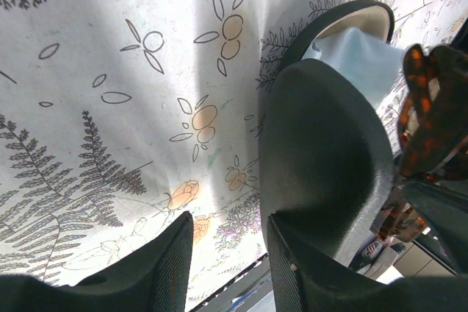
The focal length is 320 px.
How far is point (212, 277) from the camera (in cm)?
25.3
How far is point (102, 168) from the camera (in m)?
0.11
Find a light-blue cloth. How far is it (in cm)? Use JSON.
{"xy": [360, 56], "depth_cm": 14.4}
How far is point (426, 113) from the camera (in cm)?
12.9
